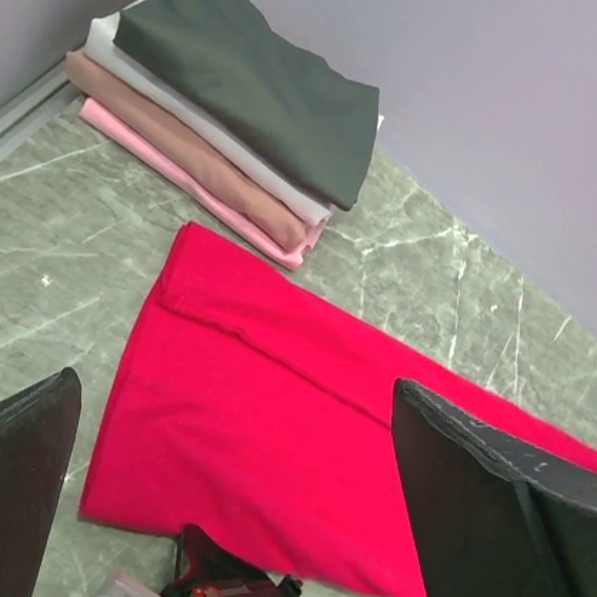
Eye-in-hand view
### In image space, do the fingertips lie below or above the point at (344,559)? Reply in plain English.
In the image, the fingertips are above the point at (344,559).

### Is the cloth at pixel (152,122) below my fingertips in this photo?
No.

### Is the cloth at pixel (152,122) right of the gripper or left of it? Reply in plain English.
Relative to my fingers, the cloth at pixel (152,122) is on my left.

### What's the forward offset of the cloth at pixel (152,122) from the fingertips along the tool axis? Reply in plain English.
Looking down the gripper's axis, the fingertips are behind the cloth at pixel (152,122) by 36.8 centimeters.

